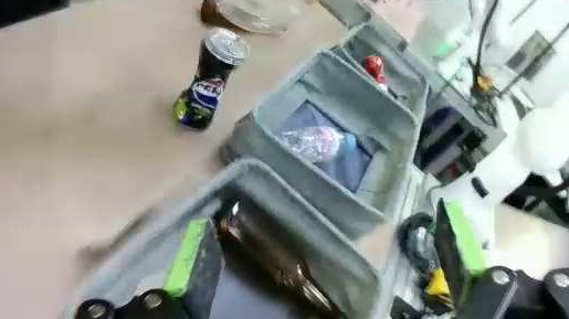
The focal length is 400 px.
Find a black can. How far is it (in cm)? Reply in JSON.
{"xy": [224, 49], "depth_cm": 45.1}
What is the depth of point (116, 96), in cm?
47.2
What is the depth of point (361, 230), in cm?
47.6
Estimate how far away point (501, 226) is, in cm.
105.7
